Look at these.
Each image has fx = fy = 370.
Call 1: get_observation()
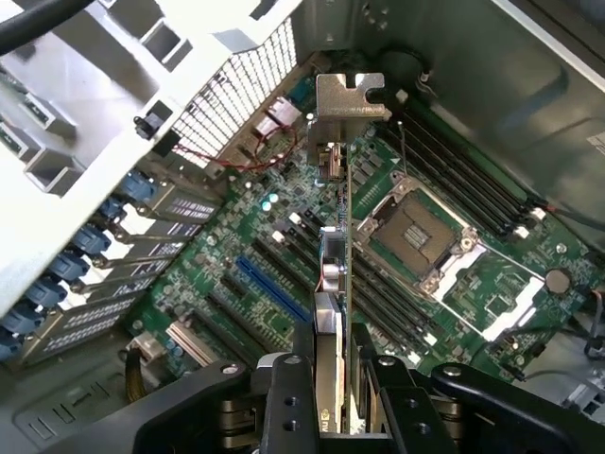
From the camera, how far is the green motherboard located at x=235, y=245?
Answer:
32.7cm
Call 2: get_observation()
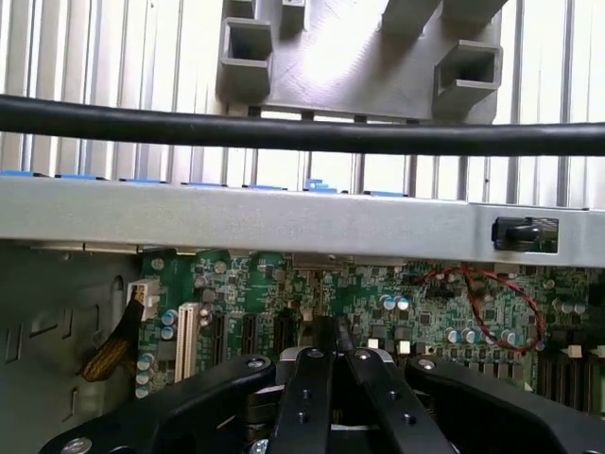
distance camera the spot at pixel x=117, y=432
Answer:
7.5cm
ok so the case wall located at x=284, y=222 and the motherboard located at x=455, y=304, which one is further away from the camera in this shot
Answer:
The motherboard
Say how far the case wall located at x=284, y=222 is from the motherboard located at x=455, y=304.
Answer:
19.9cm
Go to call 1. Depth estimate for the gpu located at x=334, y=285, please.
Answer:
15.4cm
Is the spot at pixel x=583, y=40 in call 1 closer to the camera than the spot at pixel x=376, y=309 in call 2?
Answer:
Yes
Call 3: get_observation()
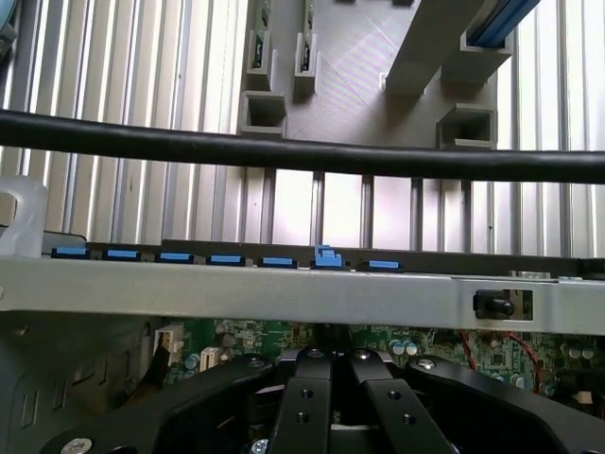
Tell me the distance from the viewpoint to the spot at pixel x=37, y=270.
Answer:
12.0cm
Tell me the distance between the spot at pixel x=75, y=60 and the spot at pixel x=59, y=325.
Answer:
25.0cm
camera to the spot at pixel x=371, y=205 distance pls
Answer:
29.8cm
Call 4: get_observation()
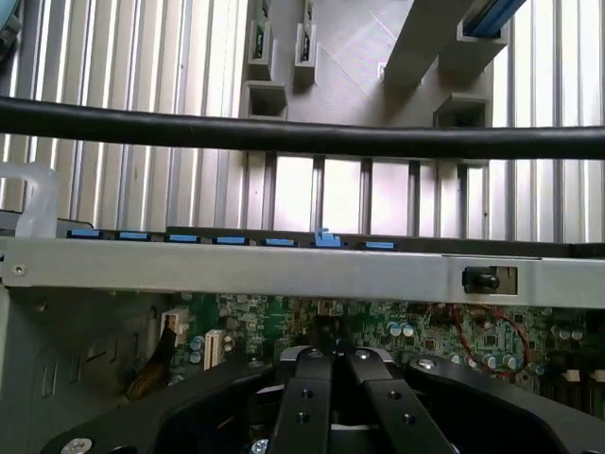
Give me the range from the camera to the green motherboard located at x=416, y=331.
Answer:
27.6cm
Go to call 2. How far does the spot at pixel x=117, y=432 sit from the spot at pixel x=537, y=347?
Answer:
26.7cm
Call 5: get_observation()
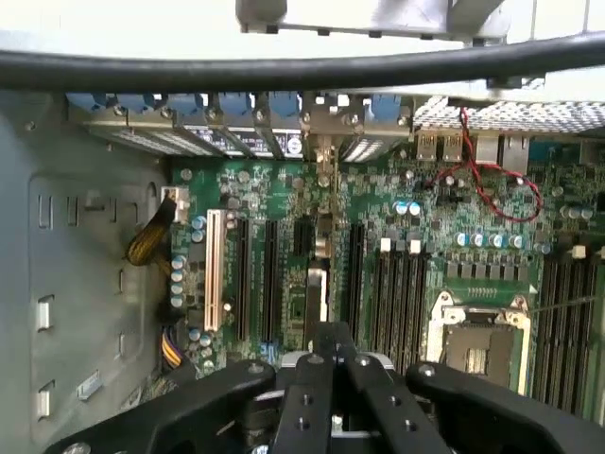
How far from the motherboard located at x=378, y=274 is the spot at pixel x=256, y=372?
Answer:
18.3cm
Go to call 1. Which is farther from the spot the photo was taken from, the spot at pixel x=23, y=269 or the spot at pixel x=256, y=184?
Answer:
The spot at pixel x=256, y=184
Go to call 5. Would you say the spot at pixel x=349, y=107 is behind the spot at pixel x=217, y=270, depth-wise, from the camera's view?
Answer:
No
